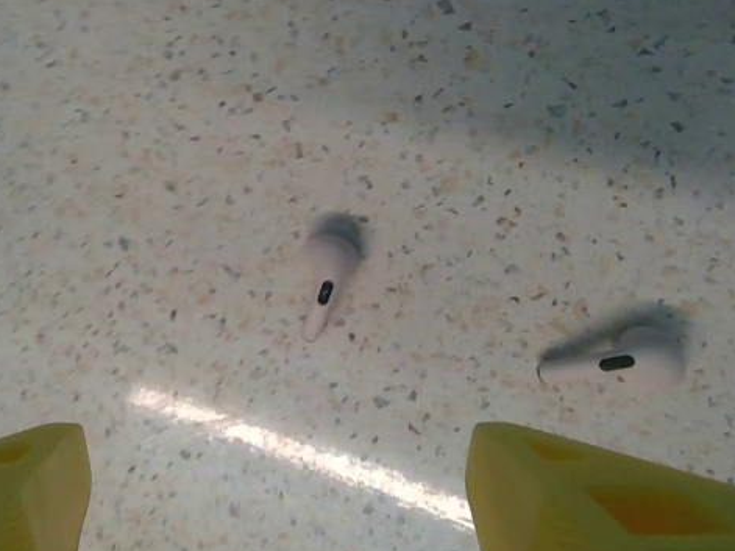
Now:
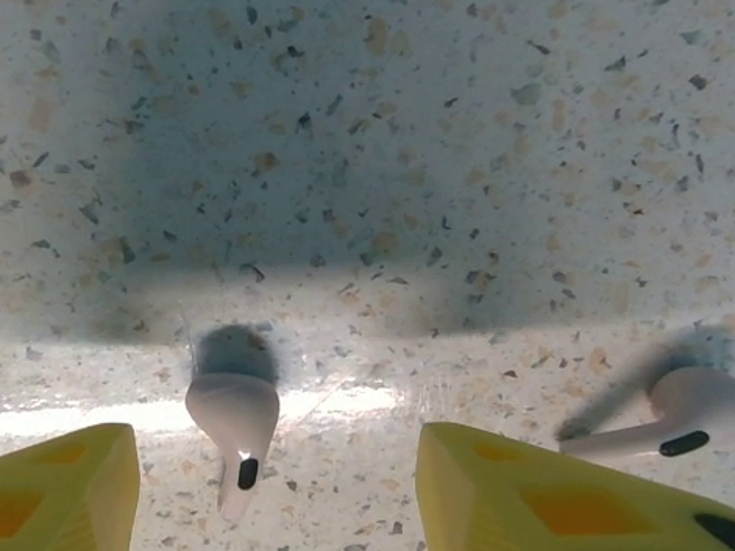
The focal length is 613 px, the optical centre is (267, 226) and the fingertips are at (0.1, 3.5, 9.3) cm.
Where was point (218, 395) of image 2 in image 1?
[322, 242]
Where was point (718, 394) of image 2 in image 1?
[654, 341]
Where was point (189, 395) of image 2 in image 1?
[304, 247]
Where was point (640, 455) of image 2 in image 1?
[587, 369]
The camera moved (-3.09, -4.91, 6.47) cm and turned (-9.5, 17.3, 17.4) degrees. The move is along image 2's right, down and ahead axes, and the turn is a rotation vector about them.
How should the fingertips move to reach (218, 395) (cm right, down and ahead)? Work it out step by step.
Same point in image 1: (322, 242)
Lens distortion: small
Without the rotation = (322, 242) rotated by (9.5, -17.3, -17.4) degrees = (123, 151)
Disparity in y = 151 - 395 = -244 px
Pixels from centre = 151 - 226 = -75 px
Depth = (focal length * move down - pixels from centre * move ahead) / disparity = (613 * (-4.91) - (-75) * 6.47) / (-244) = (-3009.83 - (-485.25)) / (-244) = -2524.58 / (-244) = 10.3 cm
Right of the camera = (x - centre x) * depth / focal length = (218 - 267) * 10.3 / 613 = -0.8 cm
Down from the camera = (y - centre y) * depth / focal length = (395 - 226) * 10.3 / 613 = 2.8 cm
Offset = (right, down, depth) - fingertips = (-0.8, 2.8, 10.3) - (0.1, 3.5, 9.3) = (-0.9, -0.7, 1.0) cm
Would the fingertips close on that exact spot? maybe
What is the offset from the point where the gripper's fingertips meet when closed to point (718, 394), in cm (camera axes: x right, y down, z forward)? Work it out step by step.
Same point in image 1: (654, 341)
Lens distortion: small
Without the rotation = (654, 341) rotated by (9.5, -17.3, -17.4) degrees = (432, 152)
Disparity in x = 432 - 718 = -286 px
Pixels from centre = 432 - 267 = 165 px
Depth = (focal length * move right - pixels from centre * move ahead) / disparity = (613 * (-3.09) - 165 * 6.47) / (-286) = (-1894.17 - 1067.55) / (-286) = -2961.72 / (-286) = 10.4 cm
Right of the camera = (x - centre x) * depth / focal length = (718 - 267) * 10.4 / 613 = 7.7 cm
Down from the camera = (y - centre y) * depth / focal length = (394 - 226) * 10.4 / 613 = 2.9 cm
Offset = (right, down, depth) - fingertips = (7.7, 2.9, 10.4) - (0.1, 3.5, 9.3) = (7.6, -0.6, 1.1) cm
Would the fingertips close on that exact spot? no
